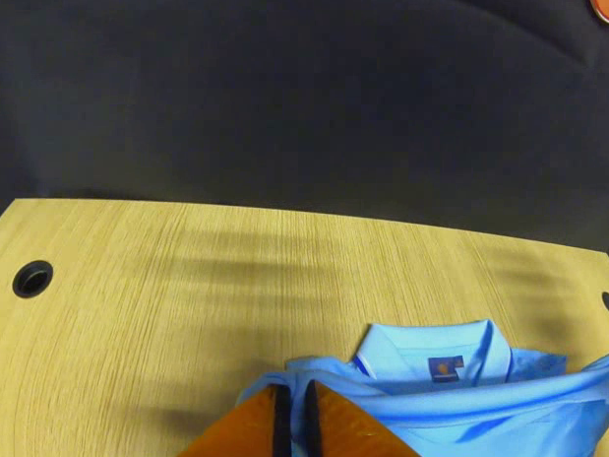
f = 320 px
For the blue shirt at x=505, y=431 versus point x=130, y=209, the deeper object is point x=130, y=209.
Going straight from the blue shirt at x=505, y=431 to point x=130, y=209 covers 51cm.
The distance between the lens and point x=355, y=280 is 33cm.
